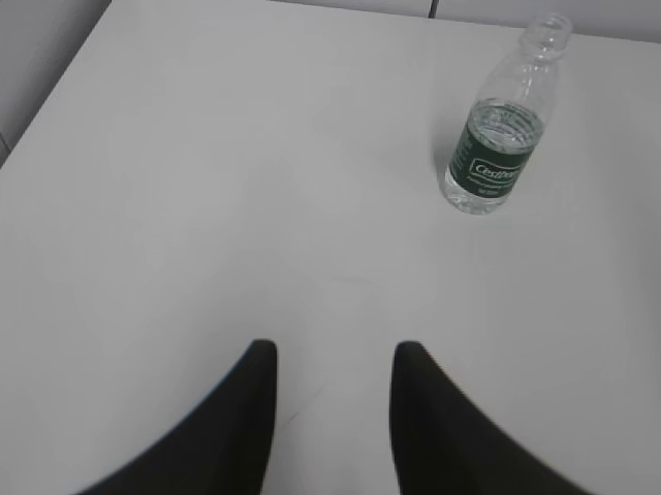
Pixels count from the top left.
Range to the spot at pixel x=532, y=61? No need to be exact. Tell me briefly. 37 cm from the camera.
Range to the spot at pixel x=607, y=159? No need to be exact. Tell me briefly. 52 cm from the camera.
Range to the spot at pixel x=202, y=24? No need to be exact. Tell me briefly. 63 cm from the camera.
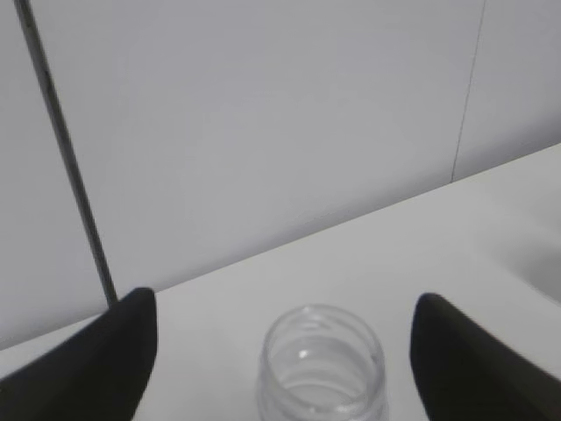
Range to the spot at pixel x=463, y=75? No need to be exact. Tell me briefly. 46 cm from the camera.
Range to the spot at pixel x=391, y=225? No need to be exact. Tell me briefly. 44 cm from the camera.
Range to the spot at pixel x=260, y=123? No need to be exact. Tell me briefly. 35 cm from the camera.
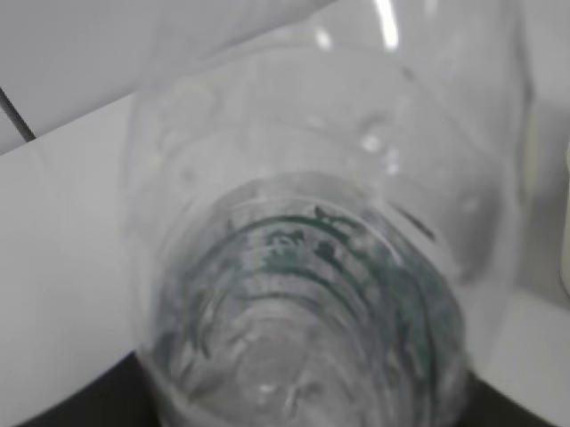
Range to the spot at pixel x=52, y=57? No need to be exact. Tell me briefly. 36 cm from the camera.
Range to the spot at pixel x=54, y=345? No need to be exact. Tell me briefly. 24 cm from the camera.
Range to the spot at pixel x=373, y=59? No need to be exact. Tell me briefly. 40 cm from the camera.
